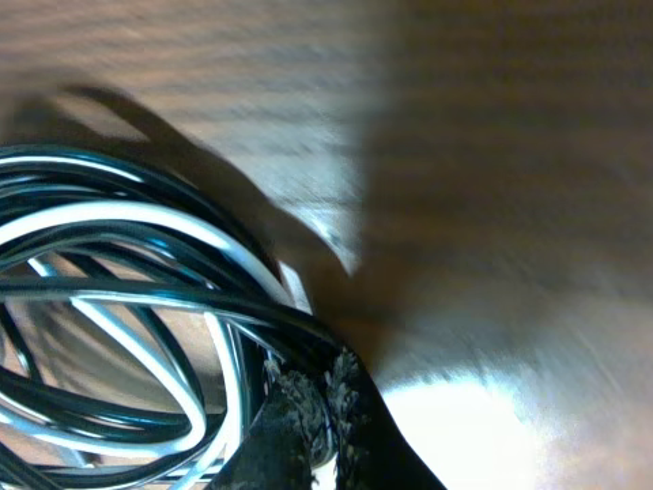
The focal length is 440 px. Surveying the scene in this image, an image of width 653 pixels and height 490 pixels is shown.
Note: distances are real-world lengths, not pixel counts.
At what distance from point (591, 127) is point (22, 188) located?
10.2cm

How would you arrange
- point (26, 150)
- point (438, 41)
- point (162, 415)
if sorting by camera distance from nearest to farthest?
point (438, 41) → point (26, 150) → point (162, 415)

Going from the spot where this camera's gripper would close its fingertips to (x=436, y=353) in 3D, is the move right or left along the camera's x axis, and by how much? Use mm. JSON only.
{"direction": "right", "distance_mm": 24}

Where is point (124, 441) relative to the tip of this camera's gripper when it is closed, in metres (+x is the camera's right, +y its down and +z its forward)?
(-0.049, 0.016, 0.016)

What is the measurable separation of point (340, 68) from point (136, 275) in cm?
6.3

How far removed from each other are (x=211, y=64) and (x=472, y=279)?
0.193 feet

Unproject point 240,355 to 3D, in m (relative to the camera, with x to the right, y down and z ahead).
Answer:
(-0.018, 0.024, 0.094)

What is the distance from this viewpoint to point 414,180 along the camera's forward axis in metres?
0.074

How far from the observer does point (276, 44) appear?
7.1 centimetres

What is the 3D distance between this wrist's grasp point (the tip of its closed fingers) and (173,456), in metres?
0.045

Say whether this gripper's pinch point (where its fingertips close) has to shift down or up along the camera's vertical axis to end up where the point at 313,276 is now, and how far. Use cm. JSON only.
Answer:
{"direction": "up", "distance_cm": 2.8}

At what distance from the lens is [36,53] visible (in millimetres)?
84

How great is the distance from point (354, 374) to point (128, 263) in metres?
0.051

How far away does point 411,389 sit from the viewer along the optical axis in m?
0.093

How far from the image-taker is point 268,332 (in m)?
0.087

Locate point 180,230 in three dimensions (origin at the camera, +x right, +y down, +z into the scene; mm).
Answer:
(-28, -3, 84)

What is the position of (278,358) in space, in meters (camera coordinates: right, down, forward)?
(-0.010, 0.023, 0.090)

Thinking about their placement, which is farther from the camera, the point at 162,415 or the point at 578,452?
the point at 162,415

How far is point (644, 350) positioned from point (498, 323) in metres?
0.023

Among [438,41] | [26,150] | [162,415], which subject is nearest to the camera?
[438,41]

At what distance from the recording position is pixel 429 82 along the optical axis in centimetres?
6.7

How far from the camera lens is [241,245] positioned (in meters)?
0.085

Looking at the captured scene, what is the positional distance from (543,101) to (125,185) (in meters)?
0.074

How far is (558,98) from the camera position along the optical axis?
6.3 cm

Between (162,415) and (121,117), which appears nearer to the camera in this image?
(121,117)

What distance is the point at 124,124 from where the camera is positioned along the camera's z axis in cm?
8.5
